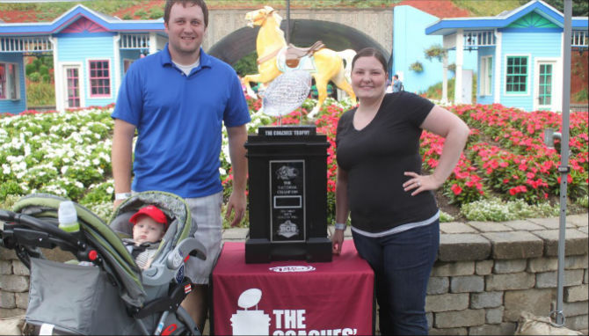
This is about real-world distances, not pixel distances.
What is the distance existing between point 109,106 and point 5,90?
11.8 ft

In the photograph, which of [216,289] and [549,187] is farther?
[549,187]

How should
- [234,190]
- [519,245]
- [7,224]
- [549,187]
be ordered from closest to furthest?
[7,224], [234,190], [519,245], [549,187]

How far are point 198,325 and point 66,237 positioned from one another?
127 centimetres

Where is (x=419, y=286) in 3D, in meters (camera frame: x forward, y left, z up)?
(2.39, -0.60, -0.57)

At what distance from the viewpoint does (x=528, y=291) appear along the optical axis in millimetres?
3580

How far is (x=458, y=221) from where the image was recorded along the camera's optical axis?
14.6 feet

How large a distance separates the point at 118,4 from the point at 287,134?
12.2 metres

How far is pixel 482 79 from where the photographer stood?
15.0 metres

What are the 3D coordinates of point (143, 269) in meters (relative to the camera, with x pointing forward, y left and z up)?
(1.98, 0.60, -0.41)

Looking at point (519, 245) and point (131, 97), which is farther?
point (519, 245)

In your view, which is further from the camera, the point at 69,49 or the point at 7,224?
the point at 69,49

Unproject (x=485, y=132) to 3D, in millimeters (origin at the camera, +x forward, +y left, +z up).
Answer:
(7555, -2912, 542)

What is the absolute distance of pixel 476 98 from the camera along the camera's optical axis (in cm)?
1548

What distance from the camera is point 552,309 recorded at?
3.67 m

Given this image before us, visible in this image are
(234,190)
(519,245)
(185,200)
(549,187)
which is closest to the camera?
(185,200)

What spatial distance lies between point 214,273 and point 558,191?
3.98 metres

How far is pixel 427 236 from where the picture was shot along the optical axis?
2.38 metres

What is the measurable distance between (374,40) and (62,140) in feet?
42.8

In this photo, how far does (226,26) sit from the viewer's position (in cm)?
1772

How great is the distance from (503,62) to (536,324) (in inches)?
463

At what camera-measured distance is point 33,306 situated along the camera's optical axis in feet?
5.77

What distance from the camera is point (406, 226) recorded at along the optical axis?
2.36 m
